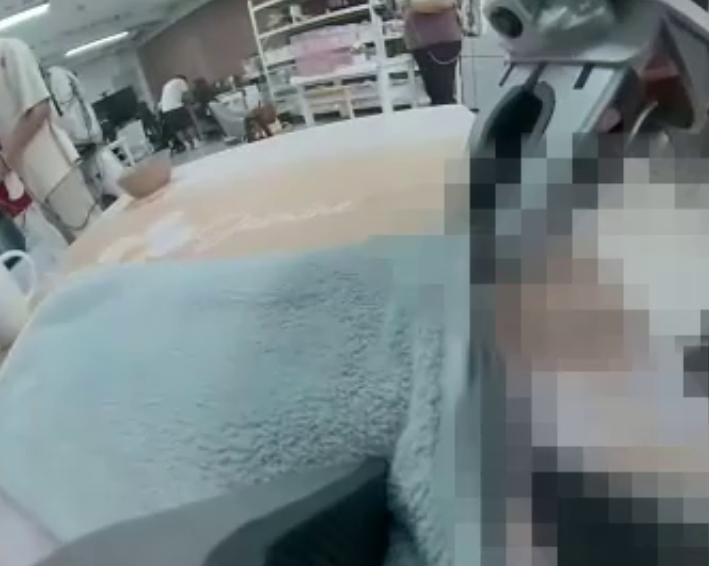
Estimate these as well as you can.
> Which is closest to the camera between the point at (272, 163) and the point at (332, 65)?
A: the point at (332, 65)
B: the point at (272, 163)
B
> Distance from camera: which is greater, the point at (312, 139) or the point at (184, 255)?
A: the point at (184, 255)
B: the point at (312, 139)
B
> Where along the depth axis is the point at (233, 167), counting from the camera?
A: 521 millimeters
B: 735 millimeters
A
